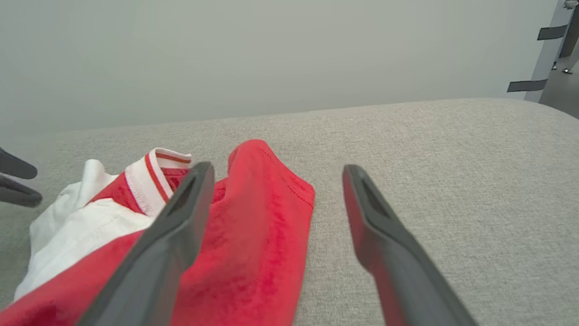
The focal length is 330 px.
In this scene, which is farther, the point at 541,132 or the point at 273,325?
the point at 541,132

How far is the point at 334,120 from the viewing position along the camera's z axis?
1.244ft

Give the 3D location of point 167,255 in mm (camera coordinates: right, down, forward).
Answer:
(-28, 21, 74)

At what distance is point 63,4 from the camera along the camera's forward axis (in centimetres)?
49.2

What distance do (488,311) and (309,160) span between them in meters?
0.171

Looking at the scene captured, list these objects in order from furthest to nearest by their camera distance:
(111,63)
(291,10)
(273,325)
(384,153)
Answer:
(111,63) → (291,10) → (384,153) → (273,325)

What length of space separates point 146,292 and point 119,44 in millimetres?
589

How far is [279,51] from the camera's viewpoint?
54.4cm

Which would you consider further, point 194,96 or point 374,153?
point 194,96

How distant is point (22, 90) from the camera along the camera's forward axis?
58.9 centimetres

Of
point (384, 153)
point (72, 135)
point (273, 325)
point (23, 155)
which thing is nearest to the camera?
point (273, 325)

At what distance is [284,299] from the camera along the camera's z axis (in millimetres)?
180

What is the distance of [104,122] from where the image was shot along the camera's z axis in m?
0.631

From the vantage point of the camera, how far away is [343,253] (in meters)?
0.217

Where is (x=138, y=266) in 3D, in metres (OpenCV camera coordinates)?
(-0.032, 0.022, 0.069)

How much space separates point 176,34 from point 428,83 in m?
0.446

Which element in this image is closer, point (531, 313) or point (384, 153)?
point (531, 313)

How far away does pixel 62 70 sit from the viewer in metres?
0.564

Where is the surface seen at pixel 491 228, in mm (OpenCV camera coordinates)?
(138, 44, 233)

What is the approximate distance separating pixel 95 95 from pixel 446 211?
2.048ft

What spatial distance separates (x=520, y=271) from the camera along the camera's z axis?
20.5 centimetres

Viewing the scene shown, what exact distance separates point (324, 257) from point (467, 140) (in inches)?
8.01

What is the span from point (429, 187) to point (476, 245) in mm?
59
